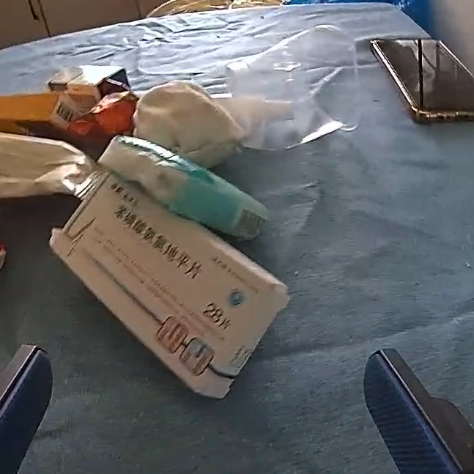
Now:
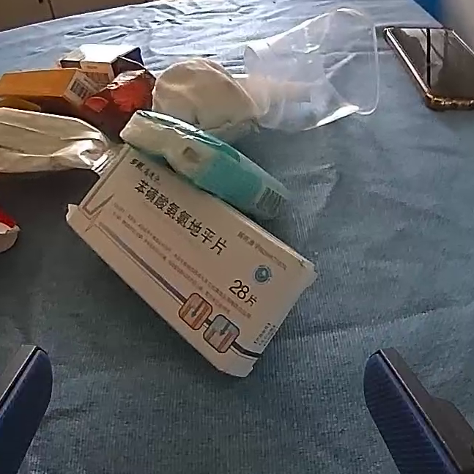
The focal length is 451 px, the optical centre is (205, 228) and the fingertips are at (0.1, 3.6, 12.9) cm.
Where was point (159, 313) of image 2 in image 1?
[137, 336]
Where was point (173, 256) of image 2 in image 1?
[150, 280]
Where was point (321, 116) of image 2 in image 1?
[304, 133]
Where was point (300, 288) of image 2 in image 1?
[273, 311]
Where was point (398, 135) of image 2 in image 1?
[383, 150]
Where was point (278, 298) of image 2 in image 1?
[250, 321]
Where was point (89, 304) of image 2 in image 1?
[72, 326]
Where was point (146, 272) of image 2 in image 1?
[125, 296]
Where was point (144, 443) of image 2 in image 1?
[123, 463]
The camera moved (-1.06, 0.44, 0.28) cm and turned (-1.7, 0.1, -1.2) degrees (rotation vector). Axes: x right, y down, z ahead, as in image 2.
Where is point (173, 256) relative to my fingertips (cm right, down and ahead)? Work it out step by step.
Same point in image 1: (150, 280)
Lens distortion: small
Without the rotation = (150, 280) rotated by (1.7, -0.1, 1.2) degrees = (148, 265)
Shift in x = 148 - 173 = -25 px
Pixels from centre = 148 - 205 = -57 px
Depth = (focal length * move right - pixels from centre * move ahead) / shift = (451 * (-1.06) - (-57) * 0.28) / (-25) = (-478.06 - (-15.96)) / (-25) = -462.1 / (-25) = 18.5 cm
Right of the camera = (x - centre x) * depth / focal length = (173 - 205) * 18.5 / 451 = -1.3 cm
Down from the camera = (y - centre y) * depth / focal length = (256 - 228) * 18.5 / 451 = 1.1 cm
Offset = (right, down, depth) - fingertips = (-1.3, 1.1, 18.5) - (0.1, 3.6, 12.9) = (-1.4, -2.5, 5.6) cm
Would closing now pinch that exact spot? no
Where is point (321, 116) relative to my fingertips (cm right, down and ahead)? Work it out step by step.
Same point in image 1: (304, 133)
Lens distortion: too large to triangulate
Depth ≈ 30.2 cm
Right of the camera ≈ 8.1 cm
Down from the camera ≈ -7.9 cm
Offset = (right, down, depth) - fingertips = (8.1, -7.9, 30.2) - (0.1, 3.6, 12.9) = (8.0, -11.5, 17.3) cm
Would closing now pinch that exact spot? no
